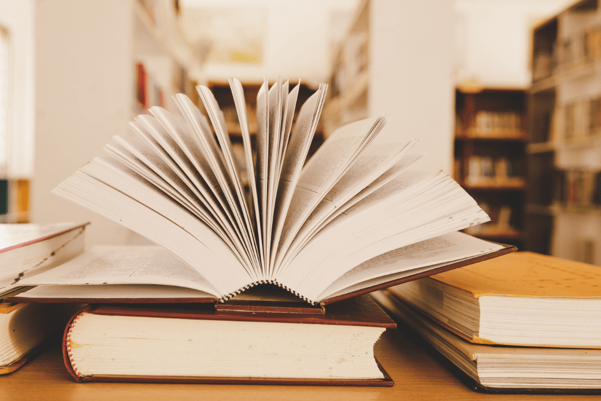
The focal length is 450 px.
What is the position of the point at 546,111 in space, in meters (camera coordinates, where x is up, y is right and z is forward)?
(0.71, 1.96, 3.73)

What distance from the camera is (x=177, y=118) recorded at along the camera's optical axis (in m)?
0.44

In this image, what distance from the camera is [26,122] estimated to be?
4.97 meters

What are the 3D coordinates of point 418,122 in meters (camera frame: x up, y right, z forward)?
(0.33, 0.50, 1.96)

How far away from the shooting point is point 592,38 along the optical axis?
3001 millimetres

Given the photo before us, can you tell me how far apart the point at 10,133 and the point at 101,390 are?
538 centimetres

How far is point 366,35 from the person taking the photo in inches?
91.8

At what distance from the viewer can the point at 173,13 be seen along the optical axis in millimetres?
2610

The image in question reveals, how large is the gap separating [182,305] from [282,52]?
5.30m

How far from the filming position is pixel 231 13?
16.9ft

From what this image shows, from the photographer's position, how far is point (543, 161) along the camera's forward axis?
374 centimetres

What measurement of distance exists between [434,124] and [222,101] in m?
2.69

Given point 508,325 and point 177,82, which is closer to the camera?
point 508,325

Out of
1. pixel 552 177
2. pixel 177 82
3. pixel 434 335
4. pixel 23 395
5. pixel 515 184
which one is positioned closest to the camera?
pixel 23 395

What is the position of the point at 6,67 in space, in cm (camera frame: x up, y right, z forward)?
(142, -317, 456)

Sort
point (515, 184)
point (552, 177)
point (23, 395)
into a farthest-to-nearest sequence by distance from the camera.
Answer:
1. point (515, 184)
2. point (552, 177)
3. point (23, 395)

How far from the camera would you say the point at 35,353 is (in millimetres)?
387

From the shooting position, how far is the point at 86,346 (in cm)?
34

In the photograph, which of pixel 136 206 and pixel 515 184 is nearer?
pixel 136 206

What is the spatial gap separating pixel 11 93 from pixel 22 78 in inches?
11.0

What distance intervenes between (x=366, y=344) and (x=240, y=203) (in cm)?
15

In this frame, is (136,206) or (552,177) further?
(552,177)

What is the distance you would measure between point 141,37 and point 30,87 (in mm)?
3959
